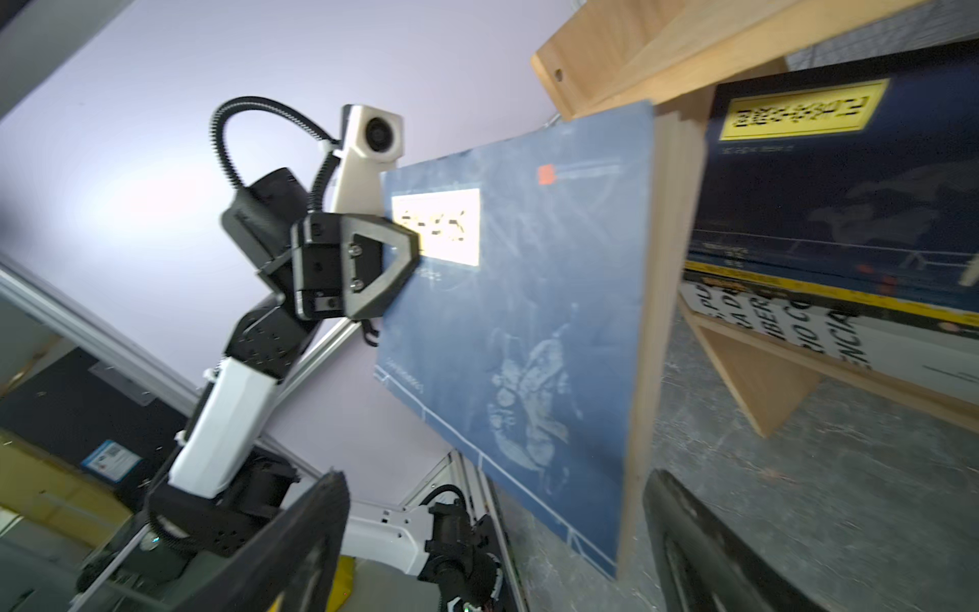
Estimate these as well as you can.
Query: After img = np.flipud(img), which side of the navy book at (x=514, y=315) is the small yellow label at (x=831, y=109) on, right or left?
Options: right | left
Result: right
Query: If an outpainting tool extended the scene outward past the small yellow label at (x=831, y=109), away from the navy book at (x=514, y=315), which border would grow, right or left?
Options: right | left
Result: right
Query: With fake shallow focus locked on the nearest part of the scene, which of the navy book at (x=514, y=315) or the small yellow label at (x=831, y=109) would look crisper?
Options: the navy book | the small yellow label
Result: the navy book
